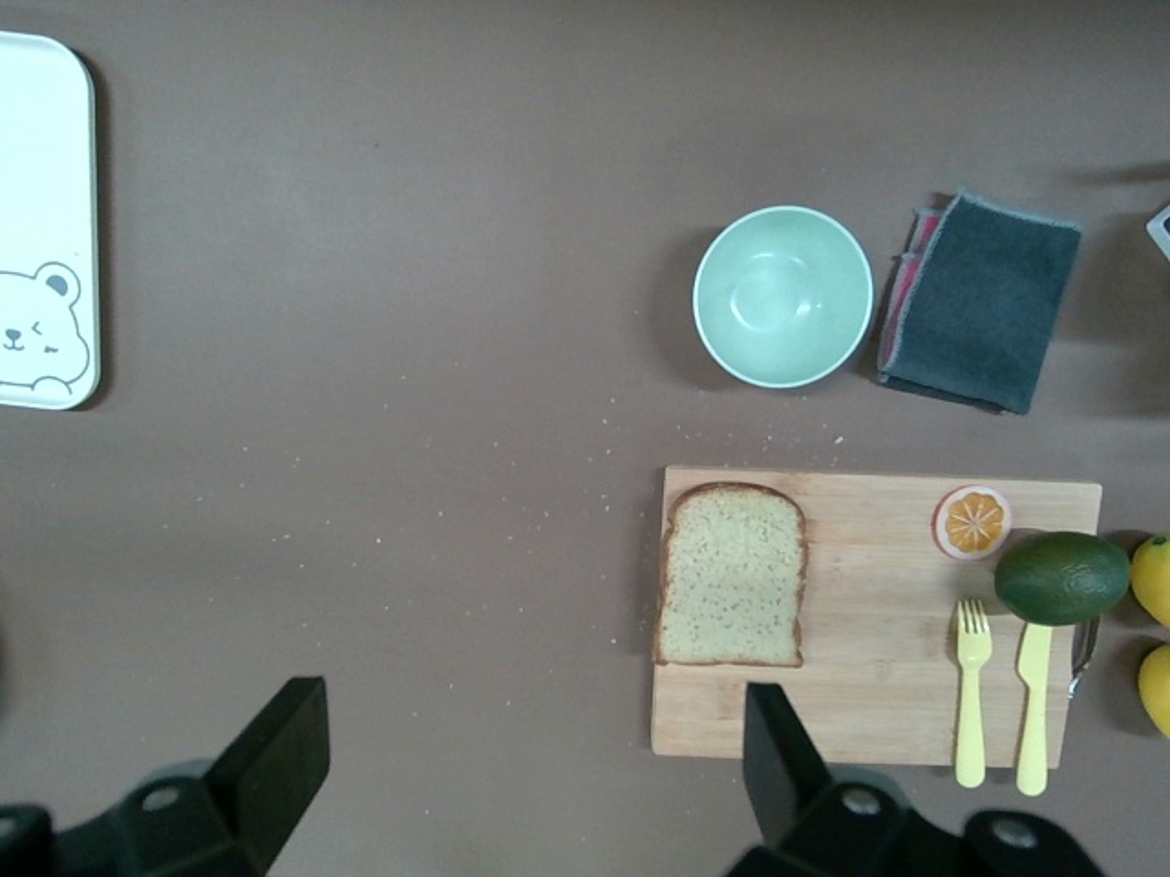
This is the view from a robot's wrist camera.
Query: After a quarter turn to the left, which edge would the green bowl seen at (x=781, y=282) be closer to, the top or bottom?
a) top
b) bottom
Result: a
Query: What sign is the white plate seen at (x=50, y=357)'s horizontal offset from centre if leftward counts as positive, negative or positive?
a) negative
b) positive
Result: b
